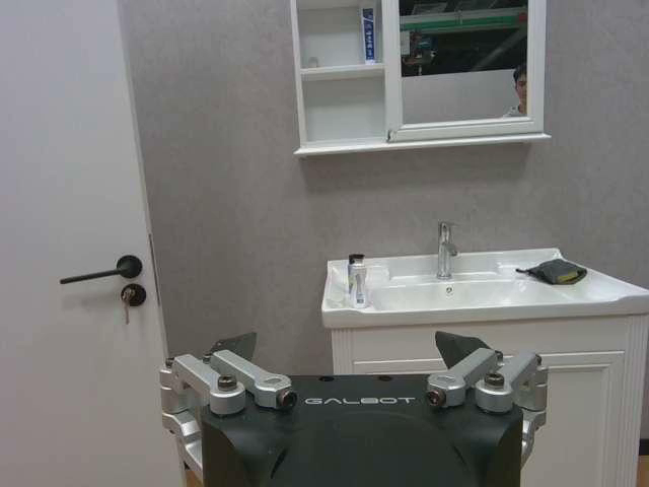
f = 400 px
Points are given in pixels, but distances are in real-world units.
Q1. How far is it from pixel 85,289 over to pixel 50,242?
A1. 129mm

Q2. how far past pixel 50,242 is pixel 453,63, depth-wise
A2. 339mm

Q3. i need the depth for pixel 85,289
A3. 916mm

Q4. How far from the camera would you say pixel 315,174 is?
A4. 1361mm

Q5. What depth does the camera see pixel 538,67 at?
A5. 1181mm

